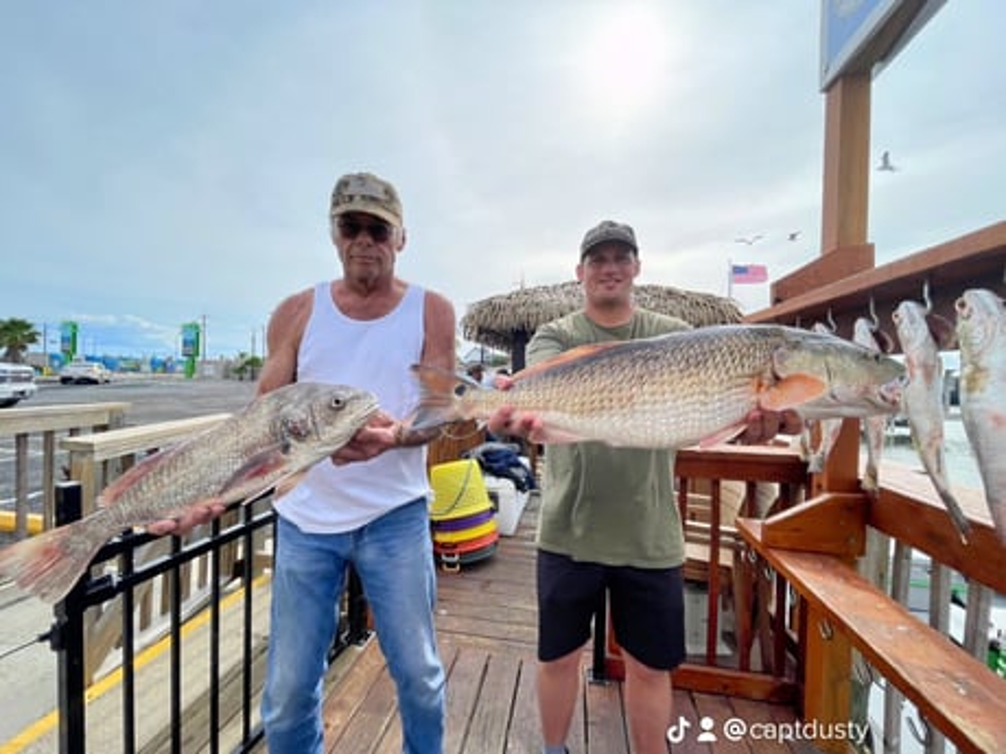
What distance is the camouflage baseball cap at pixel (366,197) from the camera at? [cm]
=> Looks like 136.9 centimetres.
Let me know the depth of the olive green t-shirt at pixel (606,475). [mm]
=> Roughly 1461 millimetres.
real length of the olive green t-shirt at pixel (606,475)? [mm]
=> That's around 637 millimetres.
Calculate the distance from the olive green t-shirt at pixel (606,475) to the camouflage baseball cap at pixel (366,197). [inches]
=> Close to 35.0 inches.
